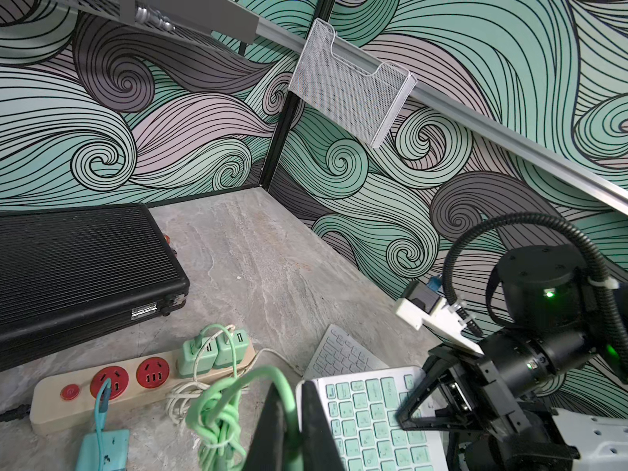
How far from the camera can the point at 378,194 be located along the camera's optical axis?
74.5 centimetres

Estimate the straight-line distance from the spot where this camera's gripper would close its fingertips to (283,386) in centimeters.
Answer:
0.9

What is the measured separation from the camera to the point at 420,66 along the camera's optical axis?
2.048 feet

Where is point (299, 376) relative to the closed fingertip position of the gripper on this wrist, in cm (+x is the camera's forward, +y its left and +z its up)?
(33.6, 1.8, -16.6)

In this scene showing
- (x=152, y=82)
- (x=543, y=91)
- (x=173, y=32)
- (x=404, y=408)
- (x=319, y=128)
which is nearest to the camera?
(x=404, y=408)

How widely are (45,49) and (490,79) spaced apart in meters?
0.767

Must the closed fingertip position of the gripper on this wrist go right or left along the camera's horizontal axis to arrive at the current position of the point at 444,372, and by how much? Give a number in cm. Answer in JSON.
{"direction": "right", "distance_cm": 14.5}

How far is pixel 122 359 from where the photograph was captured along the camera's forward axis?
0.331 meters

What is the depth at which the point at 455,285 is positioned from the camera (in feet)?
2.305

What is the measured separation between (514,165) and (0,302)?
0.854 meters

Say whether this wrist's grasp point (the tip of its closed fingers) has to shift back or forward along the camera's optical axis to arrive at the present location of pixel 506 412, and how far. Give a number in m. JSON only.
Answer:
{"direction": "forward", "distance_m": 0.158}

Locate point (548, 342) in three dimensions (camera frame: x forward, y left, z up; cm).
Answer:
(27.9, -23.0, -10.0)

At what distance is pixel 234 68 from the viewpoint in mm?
599

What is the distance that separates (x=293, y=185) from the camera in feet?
2.861

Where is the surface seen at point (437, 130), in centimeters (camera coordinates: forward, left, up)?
(64.2, -28.0, 22.7)

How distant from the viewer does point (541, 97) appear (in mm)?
544

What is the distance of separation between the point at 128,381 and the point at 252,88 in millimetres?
643

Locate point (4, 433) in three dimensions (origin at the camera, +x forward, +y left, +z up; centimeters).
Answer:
(23.7, 31.5, -18.8)

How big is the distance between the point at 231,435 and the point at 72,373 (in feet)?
0.916

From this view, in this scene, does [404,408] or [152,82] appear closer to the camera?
[404,408]

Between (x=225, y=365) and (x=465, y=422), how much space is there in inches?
11.09

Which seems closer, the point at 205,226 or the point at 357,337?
the point at 357,337

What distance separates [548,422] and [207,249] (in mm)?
597

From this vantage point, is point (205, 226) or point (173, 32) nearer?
point (173, 32)

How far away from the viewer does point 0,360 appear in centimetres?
25.2

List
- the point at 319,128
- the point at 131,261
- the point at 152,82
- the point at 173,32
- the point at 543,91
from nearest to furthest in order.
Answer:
the point at 173,32 < the point at 131,261 < the point at 152,82 < the point at 543,91 < the point at 319,128

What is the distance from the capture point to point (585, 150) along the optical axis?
53.1 cm
